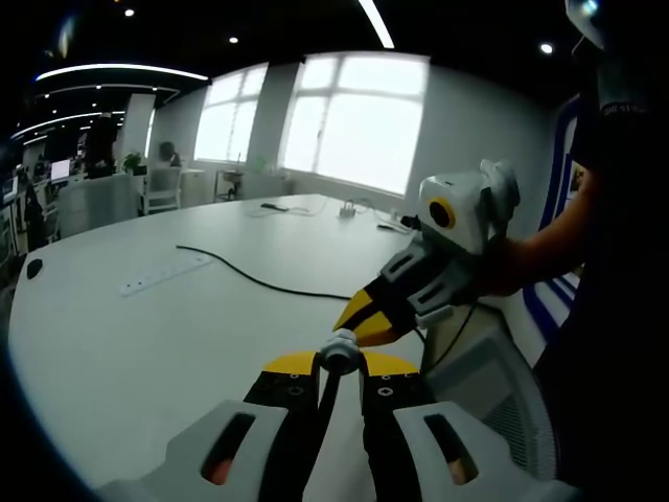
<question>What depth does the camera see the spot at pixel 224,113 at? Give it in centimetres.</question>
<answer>327.6 cm</answer>
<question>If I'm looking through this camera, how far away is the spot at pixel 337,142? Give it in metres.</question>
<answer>2.571 m</answer>
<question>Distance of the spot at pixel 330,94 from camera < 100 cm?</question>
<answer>no</answer>
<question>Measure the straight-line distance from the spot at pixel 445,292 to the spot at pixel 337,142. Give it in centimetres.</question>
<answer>280.7 cm</answer>
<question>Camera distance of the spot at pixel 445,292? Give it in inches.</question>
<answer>6.4 in</answer>
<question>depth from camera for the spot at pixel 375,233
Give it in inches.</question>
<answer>47.5 in</answer>
